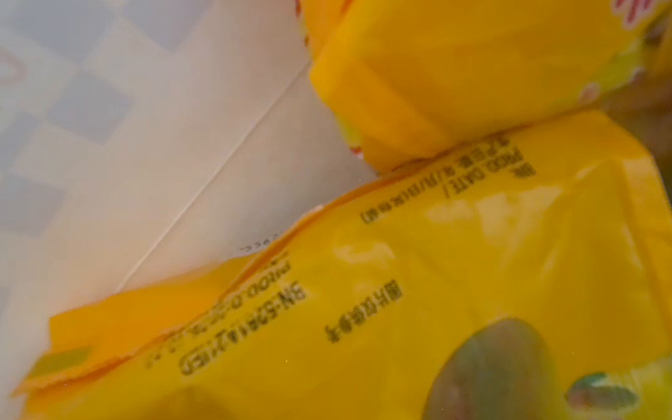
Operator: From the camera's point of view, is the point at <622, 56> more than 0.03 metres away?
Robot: yes
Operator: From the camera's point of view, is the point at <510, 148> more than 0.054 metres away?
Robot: yes
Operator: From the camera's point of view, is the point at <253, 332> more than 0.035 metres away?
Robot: yes
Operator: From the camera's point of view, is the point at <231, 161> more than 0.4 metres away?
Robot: no
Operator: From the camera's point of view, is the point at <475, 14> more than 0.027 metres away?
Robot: yes
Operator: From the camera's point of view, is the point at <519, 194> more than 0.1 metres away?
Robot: no
